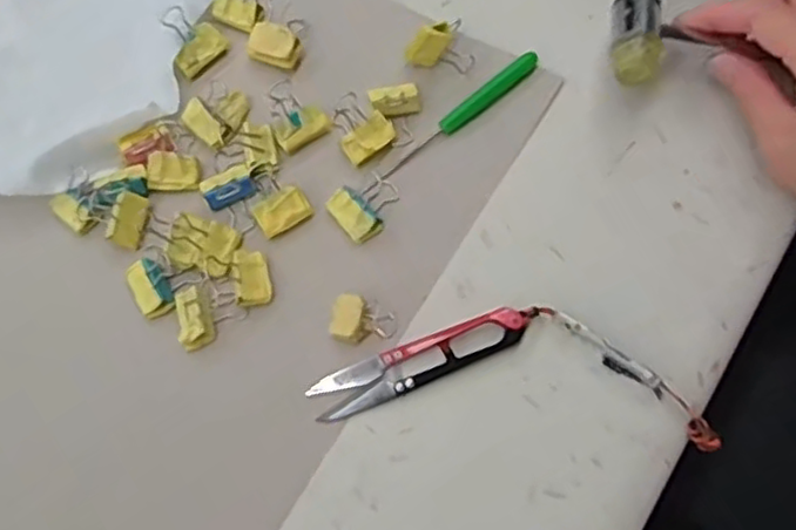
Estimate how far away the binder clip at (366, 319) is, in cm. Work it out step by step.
Edges: (329, 321), (395, 321)
Actual span ~ 3.2 cm
Apparent span = 395 - 329 = 66 px
Focal length ~ 770 px
Depth = focal length * actual span / apparent span = 770 * 3.2 / 66 = 37.3 cm
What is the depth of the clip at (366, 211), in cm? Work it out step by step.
Edges: (339, 228), (392, 185)
Actual span ~ 3.5 cm
Apparent span = sqrt((392 - 339)**2 + (228 - 185)**2) = 68 px
Depth = focal length * actual span / apparent span = 770 * 3.5 / 68 = 39.6 cm
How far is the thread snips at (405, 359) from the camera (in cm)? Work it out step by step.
Edges: (317, 418), (529, 326)
Actual span ~ 11.0 cm
Apparent span = sqrt((529 - 317)**2 + (418 - 326)**2) = 231 px
Depth = focal length * actual span / apparent span = 770 * 11.0 / 231 = 36.7 cm
